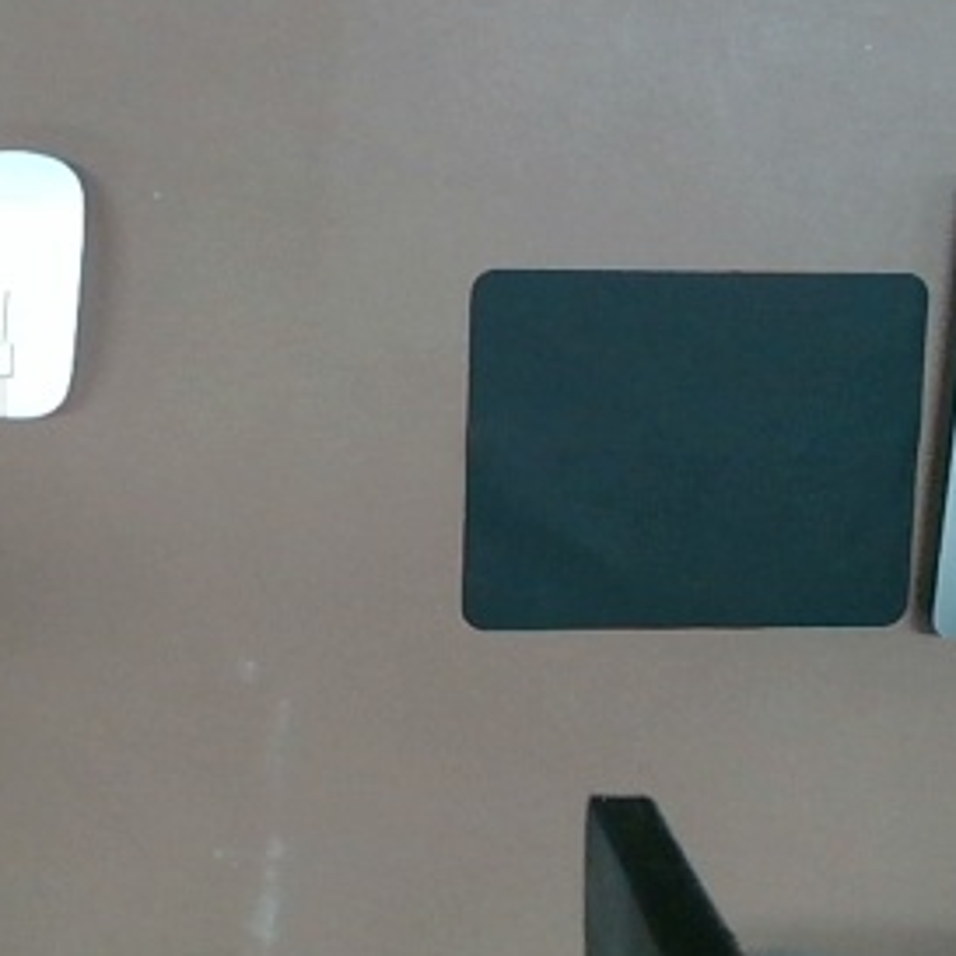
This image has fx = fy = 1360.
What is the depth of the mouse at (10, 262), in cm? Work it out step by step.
Physical size ≈ 11.3 cm
Opposite edges: (10, 152), (10, 418)
Size in the image = 418 - 152 = 266 px
Distance from the camera = focal length × physical size / size in the image = 1360 × 11.3 / 266 = 57.8 cm
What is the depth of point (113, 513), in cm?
59.7
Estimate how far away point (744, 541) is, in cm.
61.5
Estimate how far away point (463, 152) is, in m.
0.58
